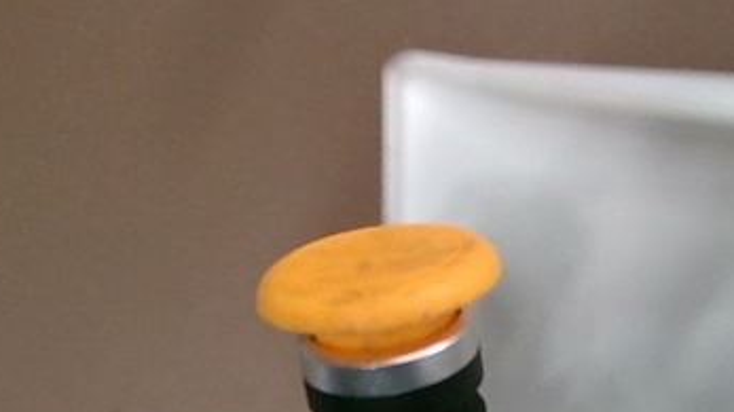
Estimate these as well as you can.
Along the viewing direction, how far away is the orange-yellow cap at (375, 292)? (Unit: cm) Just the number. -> 13.0
